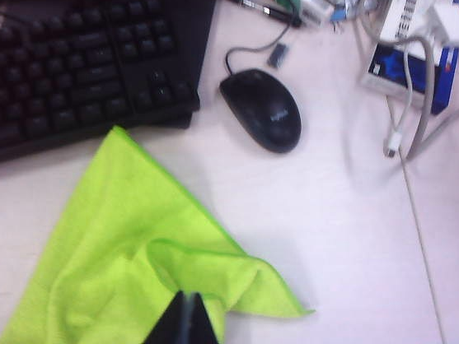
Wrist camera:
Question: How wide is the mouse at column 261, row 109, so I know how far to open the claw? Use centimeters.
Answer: 6.2 cm

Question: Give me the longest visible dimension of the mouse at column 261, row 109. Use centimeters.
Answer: 10.5 cm

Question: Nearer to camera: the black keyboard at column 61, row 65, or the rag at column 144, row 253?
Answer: the rag

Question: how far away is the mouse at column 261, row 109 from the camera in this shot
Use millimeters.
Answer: 384 mm

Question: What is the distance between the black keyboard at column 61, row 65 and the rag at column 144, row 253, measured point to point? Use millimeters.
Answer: 201 mm

